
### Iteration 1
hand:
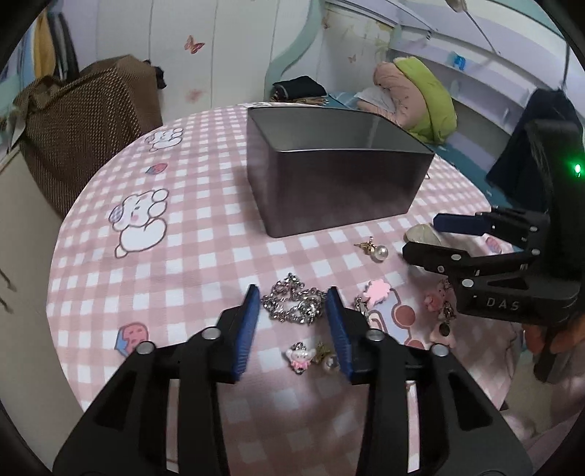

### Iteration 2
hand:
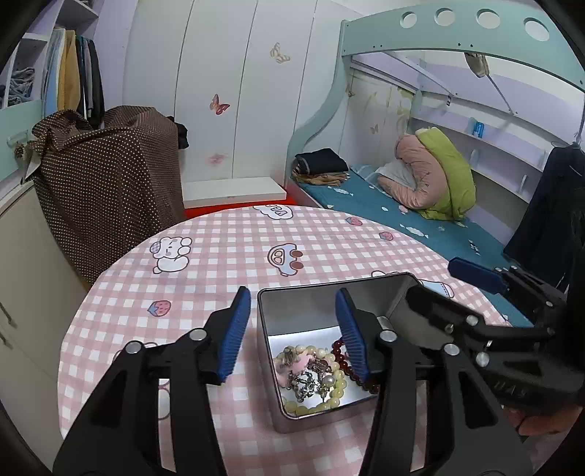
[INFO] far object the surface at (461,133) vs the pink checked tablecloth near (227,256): the surface at (461,133)
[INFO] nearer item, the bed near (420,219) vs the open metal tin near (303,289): the open metal tin
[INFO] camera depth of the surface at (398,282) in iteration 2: 7.6 in
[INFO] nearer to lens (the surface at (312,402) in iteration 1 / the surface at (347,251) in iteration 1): the surface at (312,402) in iteration 1
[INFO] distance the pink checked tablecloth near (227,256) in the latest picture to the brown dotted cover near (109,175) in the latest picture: 21.0 in
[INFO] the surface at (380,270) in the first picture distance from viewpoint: 6.0 in
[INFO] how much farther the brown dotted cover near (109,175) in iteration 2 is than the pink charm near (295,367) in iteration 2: 12.5 in
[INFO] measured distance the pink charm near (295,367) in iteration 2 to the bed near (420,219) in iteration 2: 50.9 in
